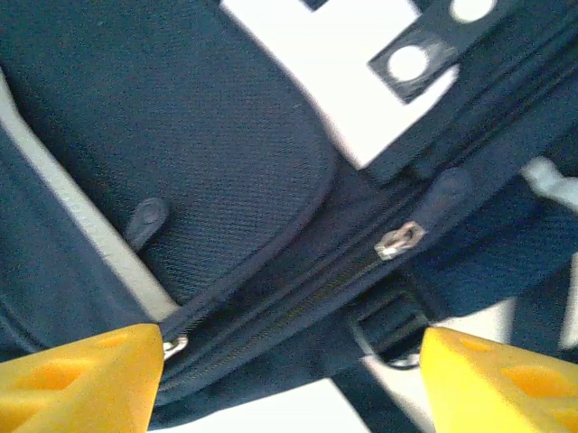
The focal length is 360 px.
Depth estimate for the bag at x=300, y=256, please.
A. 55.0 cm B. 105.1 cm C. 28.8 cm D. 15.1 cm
D. 15.1 cm
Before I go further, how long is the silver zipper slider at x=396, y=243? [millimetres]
20 mm.
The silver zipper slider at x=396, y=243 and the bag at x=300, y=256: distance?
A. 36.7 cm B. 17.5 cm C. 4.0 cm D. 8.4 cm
C. 4.0 cm
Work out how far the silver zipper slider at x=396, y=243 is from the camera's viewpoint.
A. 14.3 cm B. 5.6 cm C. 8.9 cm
A. 14.3 cm
